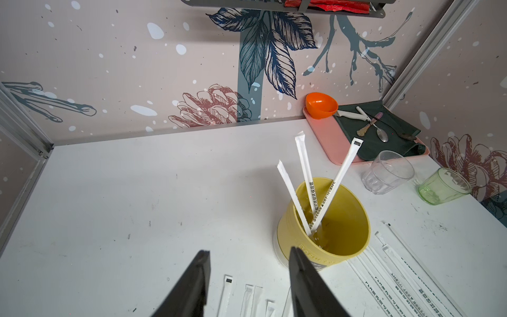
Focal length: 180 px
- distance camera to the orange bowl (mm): 659
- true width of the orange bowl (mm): 121
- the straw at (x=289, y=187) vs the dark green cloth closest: straw
